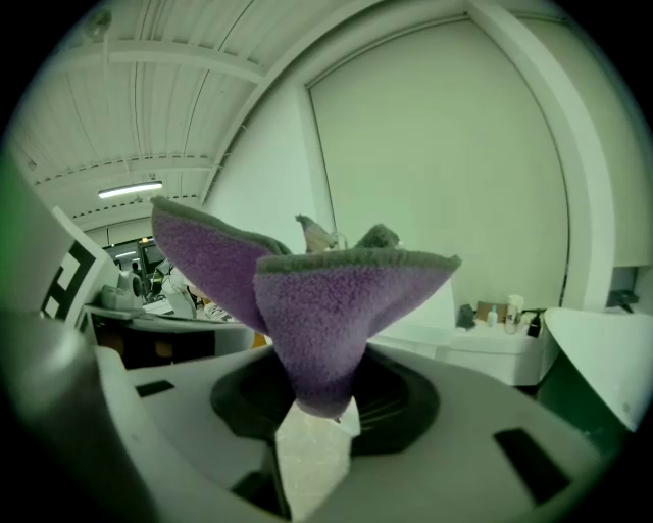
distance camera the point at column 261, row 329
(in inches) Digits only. 3.2
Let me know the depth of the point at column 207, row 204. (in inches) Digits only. 121.6
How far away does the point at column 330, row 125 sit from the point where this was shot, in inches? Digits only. 38.0
